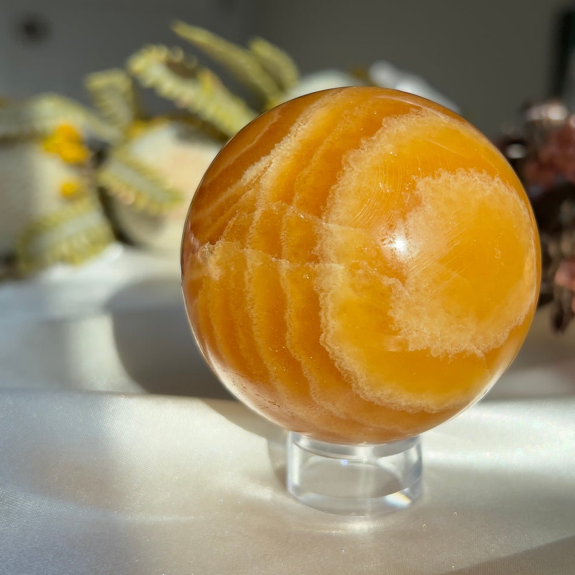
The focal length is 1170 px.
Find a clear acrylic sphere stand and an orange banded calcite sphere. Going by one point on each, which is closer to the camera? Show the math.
Clear acrylic sphere stand: pixel (354, 475), depth ~ 22.5 cm
Orange banded calcite sphere: pixel (360, 266), depth ~ 19.6 cm
Comparison: 19.6 < 22.5
Closer to the camera: orange banded calcite sphere
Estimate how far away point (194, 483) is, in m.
0.23
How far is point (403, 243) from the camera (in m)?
0.20
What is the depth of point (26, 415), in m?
0.24
